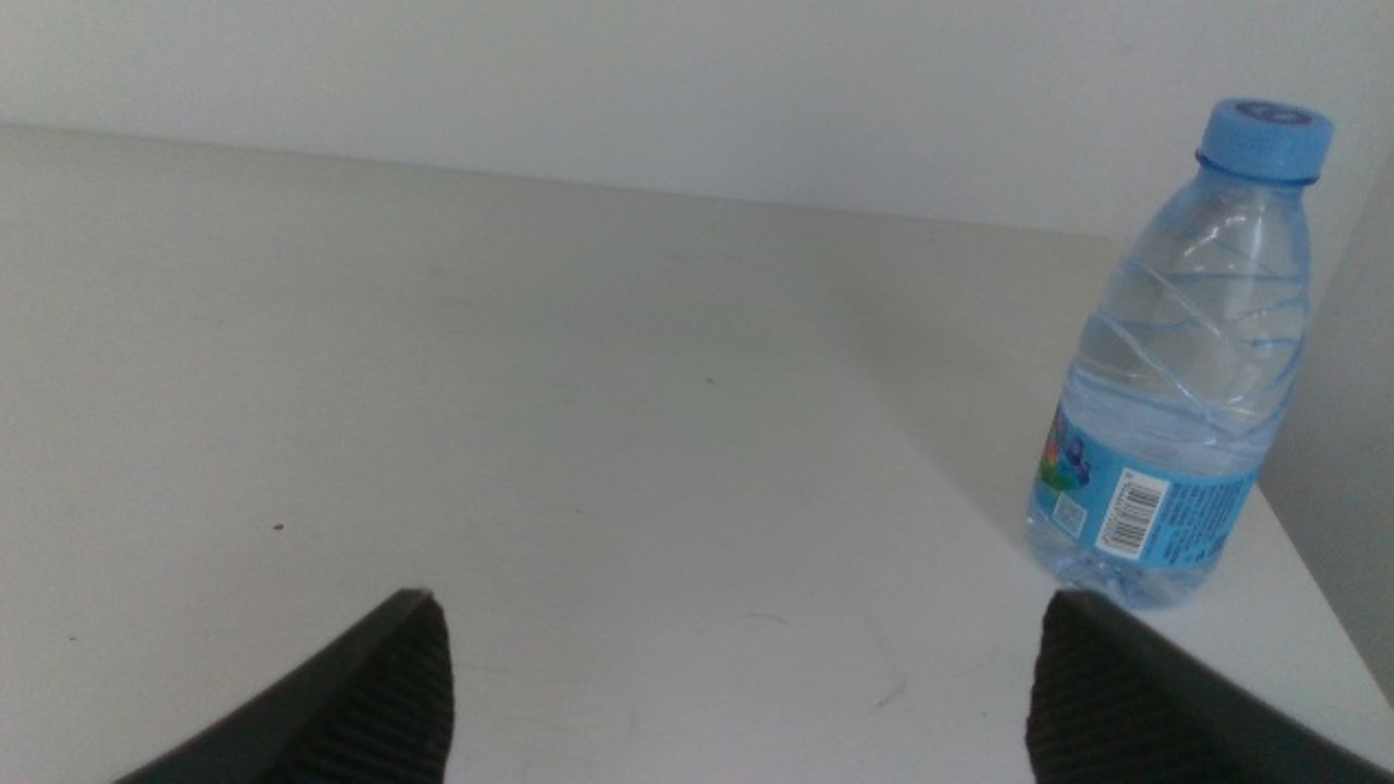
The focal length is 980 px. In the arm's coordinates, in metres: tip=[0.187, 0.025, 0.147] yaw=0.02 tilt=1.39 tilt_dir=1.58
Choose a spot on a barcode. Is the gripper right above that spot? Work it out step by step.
Barcode: at (1140, 491)
Where the gripper would land: below the image
Error right in the image: about 0.139 m
Error up in the image: about 0.167 m
Image right, in the arm's axes = (cos(yaw), sin(yaw)) = (cos(0.02), sin(0.02)) = (1.000, 0.020)
Image up, in the arm's axes = (-sin(yaw), cos(yaw)) = (-0.020, 1.000)
Move = error right * image right + error up * image up = 0.139 * (1.000, 0.020) + 0.167 * (-0.020, 1.000) = (0.136, 0.170) m
New position = tip + move = (0.187, 0.025) + (0.136, 0.170) = (0.323, 0.195) m
Distance to move = sqrt(0.136^2 + 0.170^2) = 0.218 m
Lined up (within 0.02 m)? 0.218 >= 0.02, so no
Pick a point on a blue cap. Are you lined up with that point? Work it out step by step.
Blue cap: at (1266, 142)
Where the gripper would land: below the image
Error right in the image: about 0.146 m
Error up in the image: about 0.177 m
Image right, in the arm's axes = (cos(yaw), sin(yaw)) = (cos(0.02), sin(0.02)) = (1.000, 0.020)
Image up, in the arm's axes = (-sin(yaw), cos(yaw)) = (-0.020, 1.000)
Move = error right * image right + error up * image up = 0.146 * (1.000, 0.020) + 0.177 * (-0.020, 1.000) = (0.142, 0.180) m
New position = tip + move = (0.187, 0.025) + (0.142, 0.180) = (0.329, 0.205) m
Distance to move = sqrt(0.142^2 + 0.180^2) = 0.229 m
Lined up (within 0.02 m)? 0.229 >= 0.02, so no
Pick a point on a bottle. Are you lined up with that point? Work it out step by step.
Bottle: at (1179, 380)
Where the gripper would land: below the image
Error right in the image: about 0.141 m
Error up in the image: about 0.171 m
Image right, in the arm's axes = (cos(yaw), sin(yaw)) = (cos(0.02), sin(0.02)) = (1.000, 0.020)
Image up, in the arm's axes = (-sin(yaw), cos(yaw)) = (-0.020, 1.000)
Move = error right * image right + error up * image up = 0.141 * (1.000, 0.020) + 0.171 * (-0.020, 1.000) = (0.138, 0.174) m
New position = tip + move = (0.187, 0.025) + (0.138, 0.174) = (0.325, 0.199) m
Distance to move = sqrt(0.138^2 + 0.174^2) = 0.222 m
Lined up (within 0.02 m)? 0.222 >= 0.02, so no
